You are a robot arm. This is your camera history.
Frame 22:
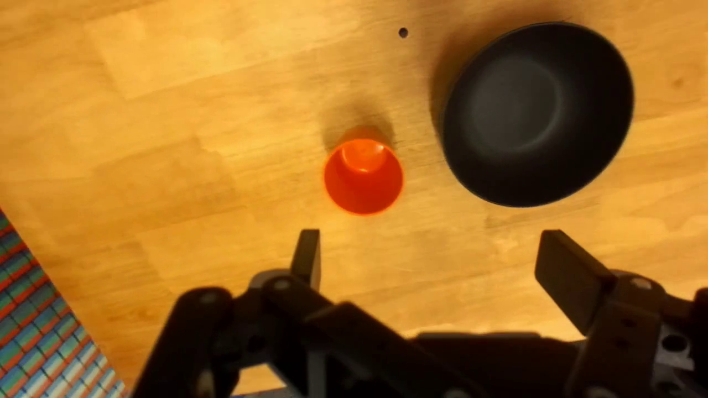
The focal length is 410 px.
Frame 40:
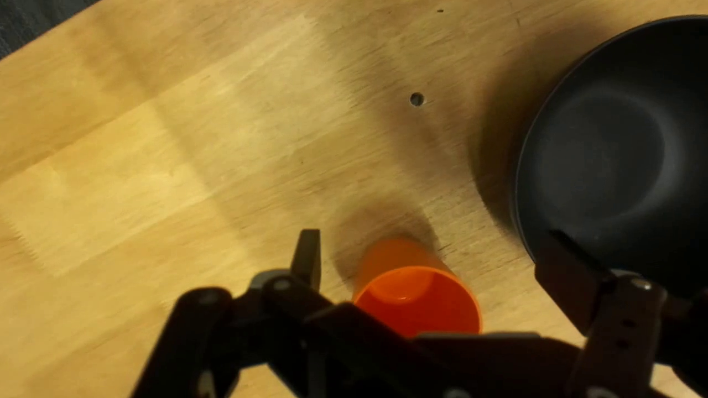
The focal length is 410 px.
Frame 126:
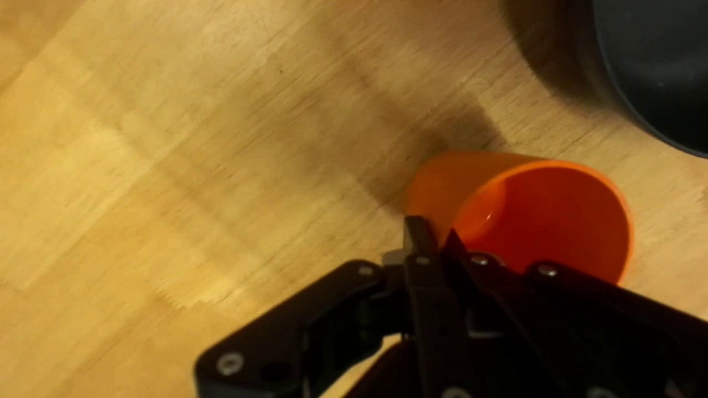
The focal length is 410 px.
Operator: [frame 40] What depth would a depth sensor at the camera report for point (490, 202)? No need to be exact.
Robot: ~30cm
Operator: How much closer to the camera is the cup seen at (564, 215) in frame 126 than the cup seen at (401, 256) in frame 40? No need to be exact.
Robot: 5cm
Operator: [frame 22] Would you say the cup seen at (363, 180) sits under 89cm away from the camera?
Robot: yes
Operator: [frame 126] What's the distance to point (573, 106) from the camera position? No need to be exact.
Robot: ~23cm
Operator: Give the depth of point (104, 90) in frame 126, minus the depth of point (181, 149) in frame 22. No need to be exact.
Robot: -25cm
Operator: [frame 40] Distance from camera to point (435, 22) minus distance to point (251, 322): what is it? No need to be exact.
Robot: ~16cm
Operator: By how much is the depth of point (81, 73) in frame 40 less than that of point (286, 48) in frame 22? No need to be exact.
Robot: 14cm
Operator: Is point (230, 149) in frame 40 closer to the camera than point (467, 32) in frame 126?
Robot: no
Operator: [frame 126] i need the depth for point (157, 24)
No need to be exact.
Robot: ~20cm
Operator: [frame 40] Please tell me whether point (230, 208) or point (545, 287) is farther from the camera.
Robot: point (230, 208)
